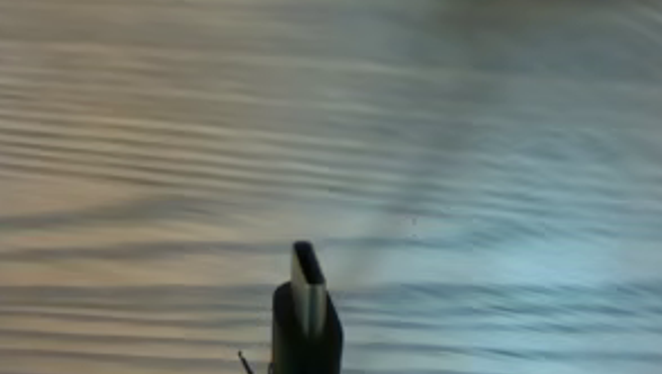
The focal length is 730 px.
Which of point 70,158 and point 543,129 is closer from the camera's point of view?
point 543,129

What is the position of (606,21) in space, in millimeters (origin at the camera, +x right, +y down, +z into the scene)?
(46, -28, 122)

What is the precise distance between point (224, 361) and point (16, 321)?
2.44 inches

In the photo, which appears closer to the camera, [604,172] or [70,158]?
[604,172]

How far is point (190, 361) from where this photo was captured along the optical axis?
0.188 m

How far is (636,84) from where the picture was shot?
126mm

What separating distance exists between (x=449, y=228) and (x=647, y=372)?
5.1 cm

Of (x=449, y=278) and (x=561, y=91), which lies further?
(x=449, y=278)

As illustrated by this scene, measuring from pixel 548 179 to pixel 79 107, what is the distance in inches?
3.97

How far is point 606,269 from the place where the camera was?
143mm

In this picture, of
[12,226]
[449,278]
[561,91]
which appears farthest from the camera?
[12,226]

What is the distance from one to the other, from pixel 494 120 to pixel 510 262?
0.101ft

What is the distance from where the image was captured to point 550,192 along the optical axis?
0.139 meters

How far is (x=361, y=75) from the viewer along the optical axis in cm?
13.9

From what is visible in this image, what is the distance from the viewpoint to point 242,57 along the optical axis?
5.68 inches

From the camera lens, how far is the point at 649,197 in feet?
0.441

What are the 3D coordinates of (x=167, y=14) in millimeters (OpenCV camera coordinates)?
(-32, -34, 145)

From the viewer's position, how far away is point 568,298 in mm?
149

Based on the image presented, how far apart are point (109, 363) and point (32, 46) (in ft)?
0.290

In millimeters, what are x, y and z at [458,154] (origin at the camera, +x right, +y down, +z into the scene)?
(25, -6, 141)

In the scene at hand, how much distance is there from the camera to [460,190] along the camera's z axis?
14.4 cm

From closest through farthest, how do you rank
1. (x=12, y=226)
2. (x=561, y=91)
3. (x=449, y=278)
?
(x=561, y=91)
(x=449, y=278)
(x=12, y=226)

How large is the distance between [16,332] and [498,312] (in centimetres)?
13.3
